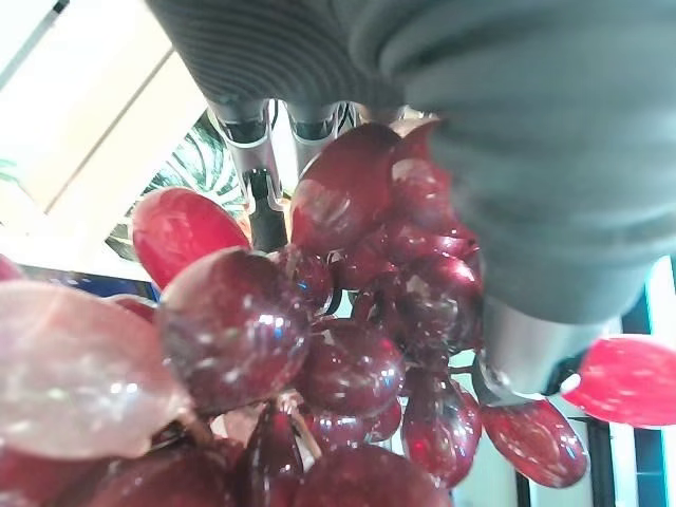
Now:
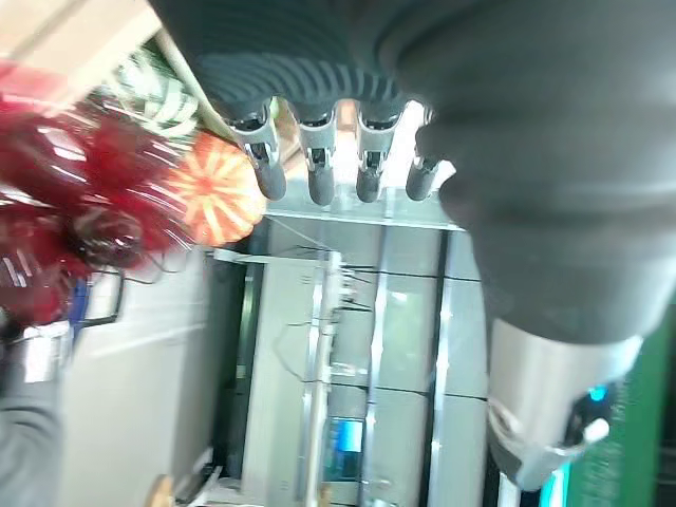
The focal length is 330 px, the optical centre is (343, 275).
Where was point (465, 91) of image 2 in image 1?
on the gripper
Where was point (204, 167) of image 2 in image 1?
hidden
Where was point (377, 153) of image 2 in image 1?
moved
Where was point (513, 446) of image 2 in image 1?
on the gripper
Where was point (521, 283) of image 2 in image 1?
on the gripper
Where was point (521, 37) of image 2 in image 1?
on the gripper
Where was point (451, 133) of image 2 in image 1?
on the gripper
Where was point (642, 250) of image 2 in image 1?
on the gripper
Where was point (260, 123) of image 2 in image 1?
on the gripper
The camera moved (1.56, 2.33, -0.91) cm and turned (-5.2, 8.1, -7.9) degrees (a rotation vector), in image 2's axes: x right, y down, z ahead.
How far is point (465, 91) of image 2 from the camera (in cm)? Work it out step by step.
Match in image 1: it moves with the camera, so can't triangulate
Estimated depth ≈ 4.5 cm
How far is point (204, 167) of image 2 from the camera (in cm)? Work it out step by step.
Match in image 1: hidden, so can't triangulate
Estimated depth ≈ 57.3 cm
